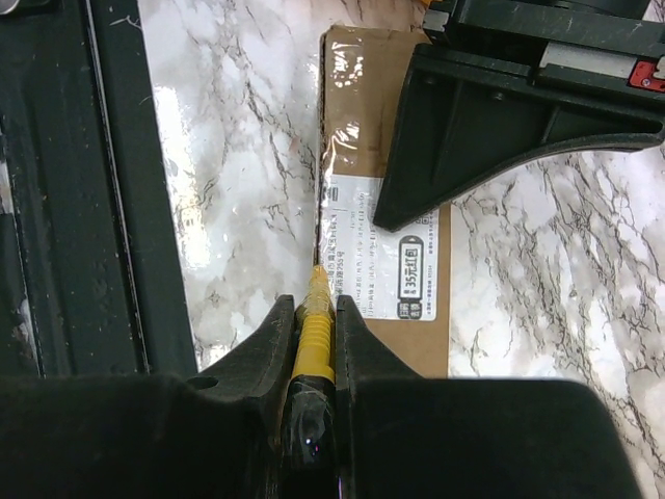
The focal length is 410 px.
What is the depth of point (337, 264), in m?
0.21
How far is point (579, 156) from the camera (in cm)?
30.6
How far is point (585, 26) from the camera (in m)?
0.14
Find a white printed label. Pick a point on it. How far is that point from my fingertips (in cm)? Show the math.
Where the fingertips would meet: at (318, 305), depth ≈ 14.9 cm
White printed label: at (381, 267), depth ≈ 21.6 cm
Forward = object depth − fingertip depth = 21.6 − 14.9 = 6.7 cm
Right of the fingertips ≈ 3.1 cm
Down from the fingertips ≈ -1.1 cm
Straight-line distance = √(forward² + right² + down²) = √(6.7² + 3.1² + (-1.1)²) = 7.5 cm
